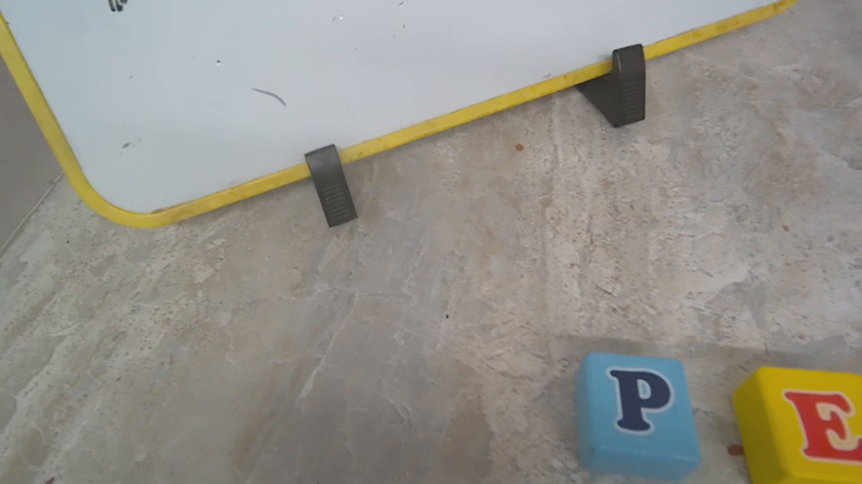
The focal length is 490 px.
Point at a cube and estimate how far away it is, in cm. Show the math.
Location: (638, 438)
Edges: (577, 416), (692, 416)
Size in the image = 692 − 577 = 115 px
Real size ≈ 3.1 cm
Distance from the camera = focal length × real size / size in the image = 490 × 3.1 / 115 = 13.2 cm
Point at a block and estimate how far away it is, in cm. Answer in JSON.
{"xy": [819, 450], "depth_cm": 12.8}
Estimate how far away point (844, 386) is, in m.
0.14
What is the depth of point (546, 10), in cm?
20.9
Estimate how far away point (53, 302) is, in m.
0.20
